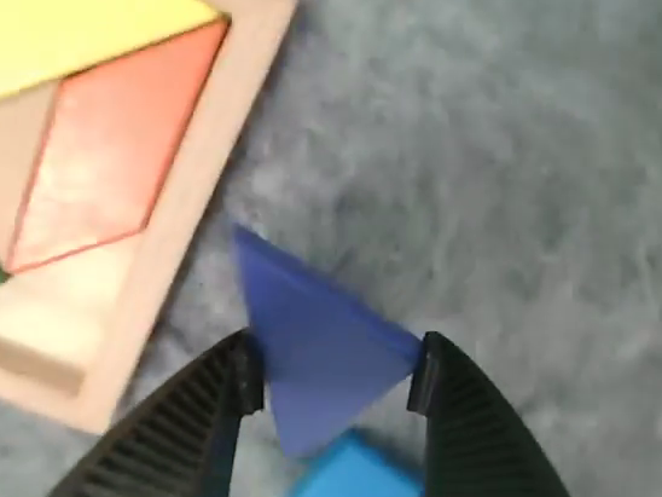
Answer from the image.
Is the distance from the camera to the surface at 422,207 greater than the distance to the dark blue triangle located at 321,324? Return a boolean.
True
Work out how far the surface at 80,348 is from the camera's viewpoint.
About 14.2 cm
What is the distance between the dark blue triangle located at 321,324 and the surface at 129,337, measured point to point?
About 5.7 cm
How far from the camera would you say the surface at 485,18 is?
About 11.7 cm
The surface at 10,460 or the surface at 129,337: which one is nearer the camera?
The surface at 129,337
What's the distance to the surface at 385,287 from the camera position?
About 14.0 cm
